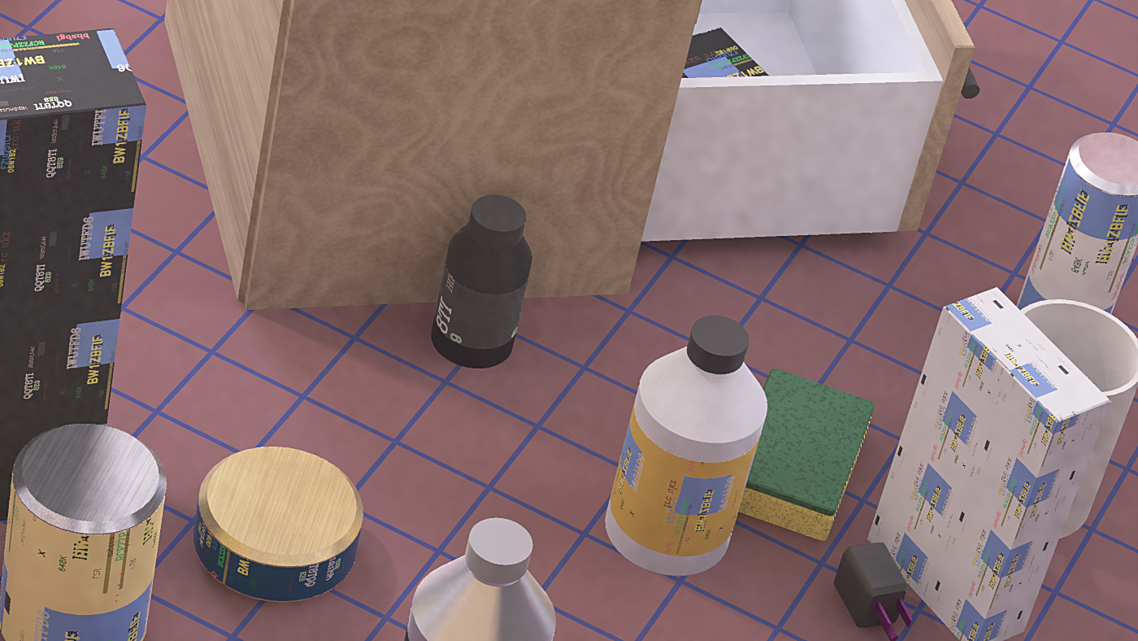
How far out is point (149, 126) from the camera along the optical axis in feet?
7.022

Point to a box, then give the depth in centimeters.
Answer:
(987, 467), 188.5 centimeters

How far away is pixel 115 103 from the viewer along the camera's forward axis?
5.659 ft

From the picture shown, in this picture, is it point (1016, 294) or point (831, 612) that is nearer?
point (831, 612)

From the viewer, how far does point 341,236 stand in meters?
2.019

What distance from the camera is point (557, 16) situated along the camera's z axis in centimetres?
194.6

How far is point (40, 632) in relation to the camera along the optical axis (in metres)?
1.803

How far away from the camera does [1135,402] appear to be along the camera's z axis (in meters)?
2.113

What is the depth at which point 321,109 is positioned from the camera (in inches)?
76.82

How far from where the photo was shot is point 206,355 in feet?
6.589

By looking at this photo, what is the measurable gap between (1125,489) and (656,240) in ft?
0.991

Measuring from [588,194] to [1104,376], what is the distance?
300 millimetres

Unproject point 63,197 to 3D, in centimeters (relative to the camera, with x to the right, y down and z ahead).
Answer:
(-24.0, -5.9, 175.1)

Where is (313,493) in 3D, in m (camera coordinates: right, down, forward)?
(-0.132, 0.089, 1.897)

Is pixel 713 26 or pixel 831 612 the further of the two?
pixel 713 26

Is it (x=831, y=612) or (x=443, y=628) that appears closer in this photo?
(x=443, y=628)

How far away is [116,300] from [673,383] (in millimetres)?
288

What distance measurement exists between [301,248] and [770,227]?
0.943 ft
